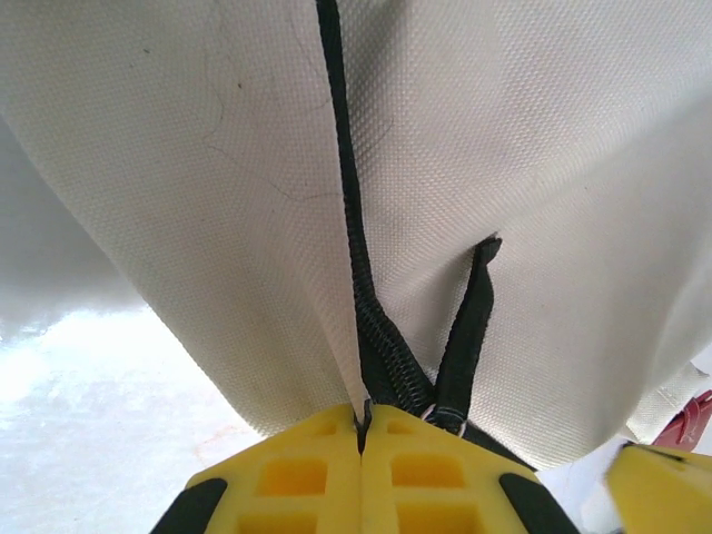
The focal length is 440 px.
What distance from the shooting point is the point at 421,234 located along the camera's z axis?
0.325ft

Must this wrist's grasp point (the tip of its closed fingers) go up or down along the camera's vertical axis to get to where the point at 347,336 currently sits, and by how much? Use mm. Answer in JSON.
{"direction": "up", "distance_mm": 21}

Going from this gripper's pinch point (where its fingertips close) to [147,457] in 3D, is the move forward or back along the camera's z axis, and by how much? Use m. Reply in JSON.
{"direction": "forward", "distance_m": 0.032}

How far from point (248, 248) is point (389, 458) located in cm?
4.7

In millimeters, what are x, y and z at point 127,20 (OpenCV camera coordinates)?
(-38, -40, 71)

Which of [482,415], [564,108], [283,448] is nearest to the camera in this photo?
[283,448]

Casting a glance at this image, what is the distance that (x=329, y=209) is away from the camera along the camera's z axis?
0.266 ft

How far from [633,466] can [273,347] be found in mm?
116

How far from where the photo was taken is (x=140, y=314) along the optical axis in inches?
4.31

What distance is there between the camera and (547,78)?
0.306 ft

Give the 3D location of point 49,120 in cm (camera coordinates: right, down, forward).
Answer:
(-5.3, -2.5, 7.4)

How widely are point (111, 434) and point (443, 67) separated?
12.3 cm

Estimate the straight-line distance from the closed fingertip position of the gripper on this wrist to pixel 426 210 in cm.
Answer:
4.9

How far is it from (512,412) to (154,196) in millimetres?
112

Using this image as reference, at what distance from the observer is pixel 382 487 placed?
61 millimetres

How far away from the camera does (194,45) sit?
0.242 feet

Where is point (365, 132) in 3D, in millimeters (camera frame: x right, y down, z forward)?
(2, -26, 86)

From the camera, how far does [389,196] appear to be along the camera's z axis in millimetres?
92

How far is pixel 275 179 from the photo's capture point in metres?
0.081

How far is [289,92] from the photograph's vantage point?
7.5 cm

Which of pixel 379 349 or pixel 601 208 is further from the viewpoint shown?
pixel 601 208

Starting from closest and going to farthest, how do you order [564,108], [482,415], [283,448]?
1. [283,448]
2. [564,108]
3. [482,415]

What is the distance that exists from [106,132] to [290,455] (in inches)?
2.53

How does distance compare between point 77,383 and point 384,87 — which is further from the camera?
point 77,383

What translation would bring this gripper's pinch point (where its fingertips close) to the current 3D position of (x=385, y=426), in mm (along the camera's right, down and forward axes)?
(4, -5, -13)

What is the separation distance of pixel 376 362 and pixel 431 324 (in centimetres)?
2.1
